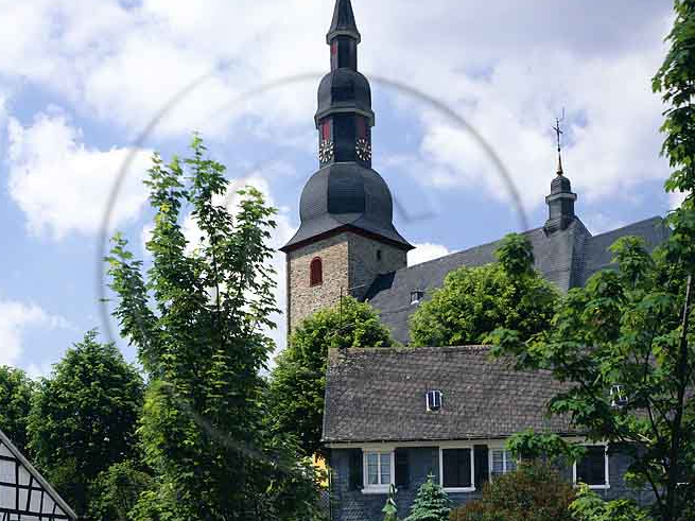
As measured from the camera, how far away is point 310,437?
5858 cm

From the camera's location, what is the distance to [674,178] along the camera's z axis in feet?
51.5

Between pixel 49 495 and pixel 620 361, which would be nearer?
pixel 620 361

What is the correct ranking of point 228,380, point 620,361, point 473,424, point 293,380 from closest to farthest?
point 620,361 < point 228,380 < point 473,424 < point 293,380

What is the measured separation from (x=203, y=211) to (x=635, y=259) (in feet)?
27.5

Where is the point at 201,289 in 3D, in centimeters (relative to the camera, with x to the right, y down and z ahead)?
(-248, 49, 2120)

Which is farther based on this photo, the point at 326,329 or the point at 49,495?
the point at 326,329

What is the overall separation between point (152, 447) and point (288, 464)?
238 cm

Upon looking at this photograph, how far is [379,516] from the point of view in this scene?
4249 centimetres

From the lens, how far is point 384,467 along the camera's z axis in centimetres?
4285

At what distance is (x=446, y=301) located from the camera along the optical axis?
6062 centimetres

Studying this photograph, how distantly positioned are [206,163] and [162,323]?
2.83 meters

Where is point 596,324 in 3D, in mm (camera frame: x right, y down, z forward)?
(3123, 798, 15728)

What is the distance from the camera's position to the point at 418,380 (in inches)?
1762

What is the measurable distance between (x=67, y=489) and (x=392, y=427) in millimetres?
27694

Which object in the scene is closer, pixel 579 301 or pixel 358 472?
pixel 579 301

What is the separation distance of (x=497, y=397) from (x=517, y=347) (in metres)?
28.6

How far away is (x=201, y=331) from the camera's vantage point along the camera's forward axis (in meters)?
21.0

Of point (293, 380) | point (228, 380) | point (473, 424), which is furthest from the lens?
point (293, 380)

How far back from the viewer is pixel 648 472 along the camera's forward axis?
15.8 meters

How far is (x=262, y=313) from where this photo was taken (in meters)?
21.5

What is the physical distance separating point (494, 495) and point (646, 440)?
1988 centimetres

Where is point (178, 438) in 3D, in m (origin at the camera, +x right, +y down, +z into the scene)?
(-2.78, 2.94, 20.57)
